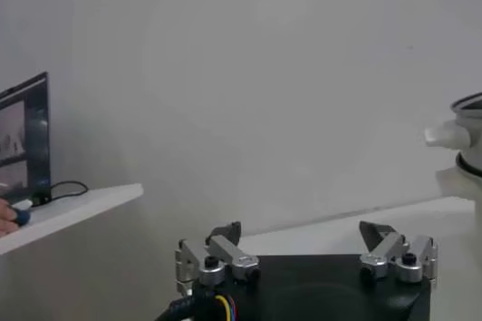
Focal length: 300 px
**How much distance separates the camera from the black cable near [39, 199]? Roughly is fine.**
about 50 centimetres

